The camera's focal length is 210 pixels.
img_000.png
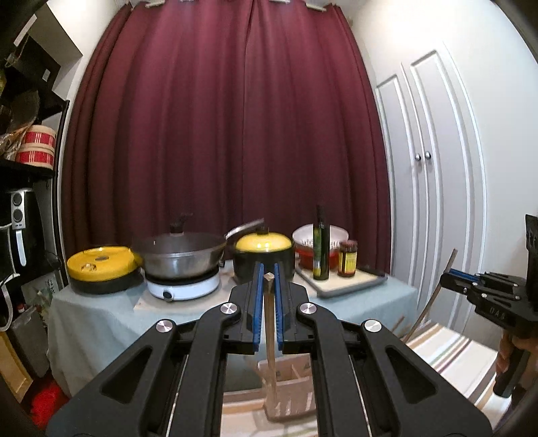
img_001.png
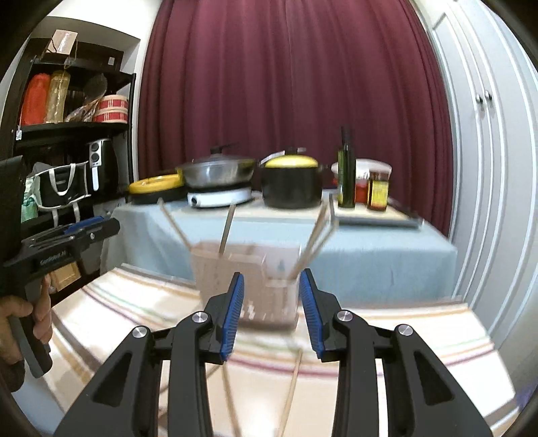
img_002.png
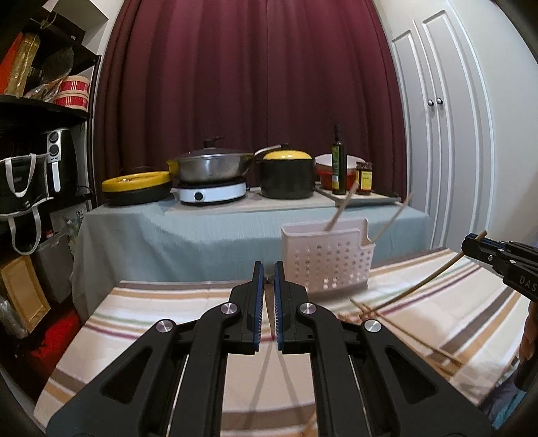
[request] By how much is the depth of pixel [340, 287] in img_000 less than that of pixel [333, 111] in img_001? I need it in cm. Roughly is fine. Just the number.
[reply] 23
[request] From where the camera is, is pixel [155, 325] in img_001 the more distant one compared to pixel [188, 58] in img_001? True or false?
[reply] false
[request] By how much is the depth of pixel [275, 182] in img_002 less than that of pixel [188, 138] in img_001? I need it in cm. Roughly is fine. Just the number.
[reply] 34
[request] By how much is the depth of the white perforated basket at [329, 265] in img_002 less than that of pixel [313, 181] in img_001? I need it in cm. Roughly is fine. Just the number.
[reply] 29
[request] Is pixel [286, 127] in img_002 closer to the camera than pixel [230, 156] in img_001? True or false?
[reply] false
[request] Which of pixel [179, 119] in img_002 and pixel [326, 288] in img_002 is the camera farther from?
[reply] pixel [179, 119] in img_002
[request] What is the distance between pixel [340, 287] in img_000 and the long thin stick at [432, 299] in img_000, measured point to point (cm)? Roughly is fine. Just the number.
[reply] 46
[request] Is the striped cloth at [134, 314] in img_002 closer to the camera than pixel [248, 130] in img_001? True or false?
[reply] true
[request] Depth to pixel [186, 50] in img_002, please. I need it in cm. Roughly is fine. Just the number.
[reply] 81
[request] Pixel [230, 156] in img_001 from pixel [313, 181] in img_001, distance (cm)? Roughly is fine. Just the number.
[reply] 31
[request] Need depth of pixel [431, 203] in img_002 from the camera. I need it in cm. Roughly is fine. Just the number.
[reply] 89
